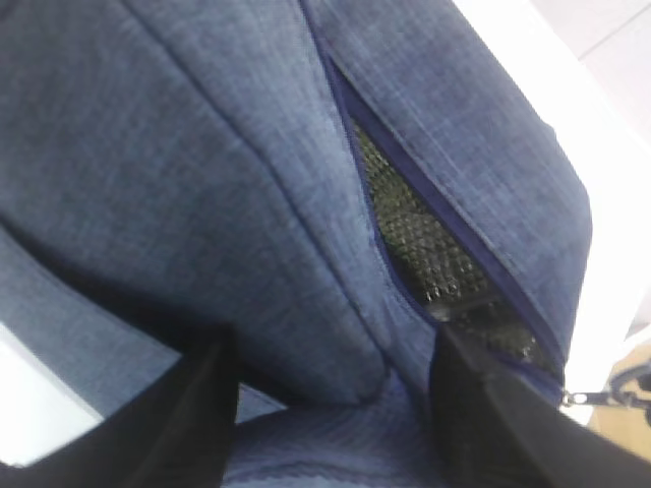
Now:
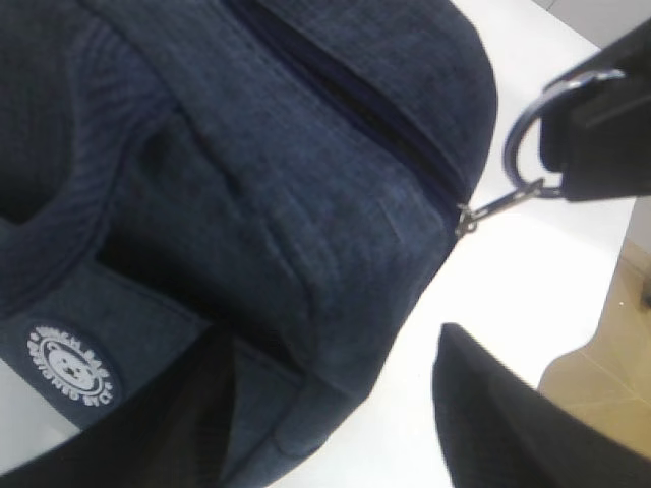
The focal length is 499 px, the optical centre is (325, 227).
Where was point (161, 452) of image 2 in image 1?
on the gripper
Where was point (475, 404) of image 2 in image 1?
on the gripper
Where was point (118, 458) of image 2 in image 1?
on the gripper
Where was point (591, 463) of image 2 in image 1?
on the gripper
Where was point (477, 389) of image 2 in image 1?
on the gripper
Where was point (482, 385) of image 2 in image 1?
on the gripper
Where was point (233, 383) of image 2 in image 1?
on the gripper
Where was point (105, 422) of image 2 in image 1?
on the gripper
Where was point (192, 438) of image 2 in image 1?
on the gripper
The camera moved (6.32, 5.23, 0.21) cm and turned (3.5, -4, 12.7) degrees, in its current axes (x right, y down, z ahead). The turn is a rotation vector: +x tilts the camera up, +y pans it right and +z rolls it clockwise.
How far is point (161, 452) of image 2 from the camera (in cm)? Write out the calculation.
Match in image 1: it moves with the camera, so can't triangulate
Depth ≈ 7.1 cm
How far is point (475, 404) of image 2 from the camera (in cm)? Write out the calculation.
Match in image 1: it moves with the camera, so can't triangulate
Depth ≈ 9.0 cm
